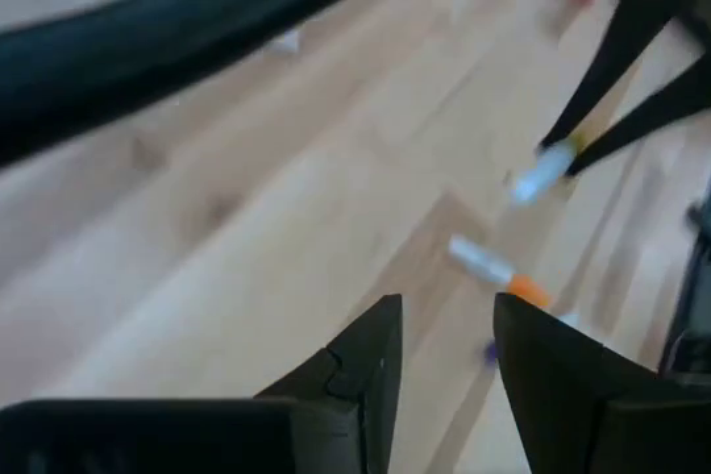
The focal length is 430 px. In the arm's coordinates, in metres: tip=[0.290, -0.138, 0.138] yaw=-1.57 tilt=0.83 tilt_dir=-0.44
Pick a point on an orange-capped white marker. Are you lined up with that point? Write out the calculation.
Orange-capped white marker: pixel (482, 262)
Going straight down, the gripper lands at: (319, 366)
Offset right in the picture ≈ 0.103 m
Offset up in the picture ≈ 0.072 m
Picture right, in the arm's axes = (cos(yaw), sin(yaw)) = (cos(-1.57), sin(-1.57)) = (0.001, -1.000)
Picture up, in the arm's axes = (-sin(yaw), cos(yaw)) = (1.000, 0.001)
Move = offset right * picture right + offset up * picture up = 0.103 * (0.001, -1.000) + 0.072 * (1.000, 0.001) = (0.072, -0.103) m
Goal = tip + move = (0.290, -0.138) + (0.072, -0.103) = (0.362, -0.241) m
Length of the move = sqrt(0.072^2 + (-0.103)^2) = 0.126 m
Lined up (within 0.02 m)? 0.126 >= 0.02, so no
